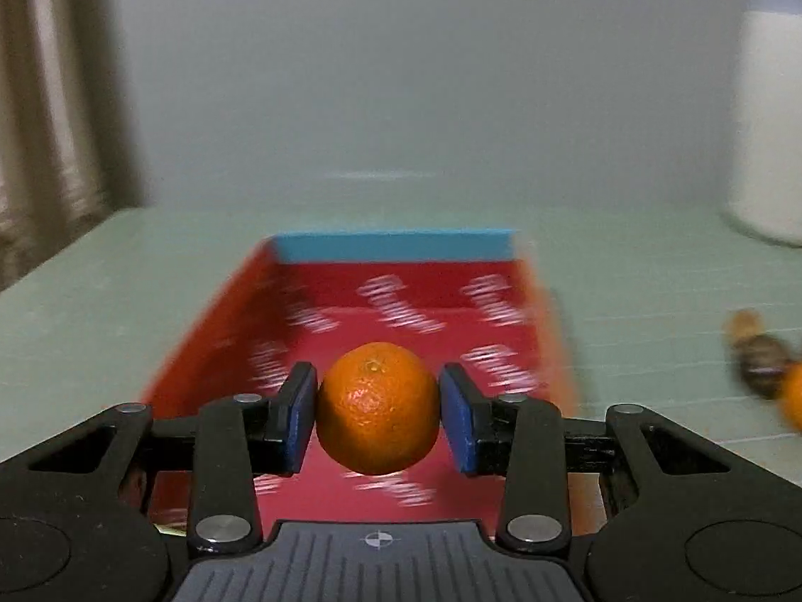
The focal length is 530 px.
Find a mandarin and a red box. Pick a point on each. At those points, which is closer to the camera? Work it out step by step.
Mandarin: pixel (377, 407), depth ≈ 12.2 cm
Red box: pixel (421, 296), depth ≈ 36.1 cm
Depths: 12.2 < 36.1
Closer: mandarin
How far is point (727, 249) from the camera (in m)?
0.417
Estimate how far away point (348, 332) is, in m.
0.348
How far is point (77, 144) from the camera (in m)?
0.611
